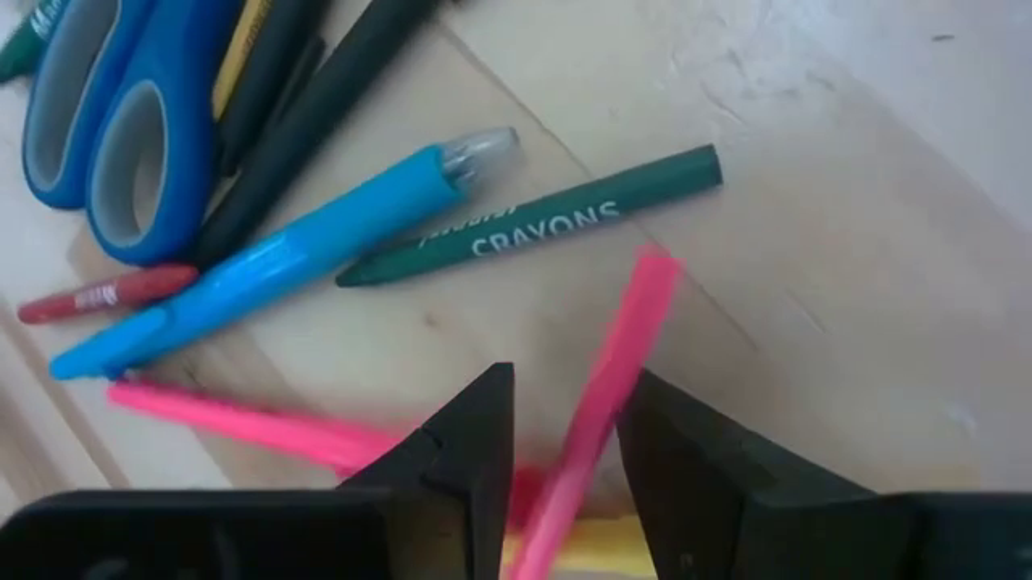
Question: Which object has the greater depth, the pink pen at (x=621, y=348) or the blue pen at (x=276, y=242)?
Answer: blue pen

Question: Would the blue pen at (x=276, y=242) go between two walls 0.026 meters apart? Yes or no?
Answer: yes

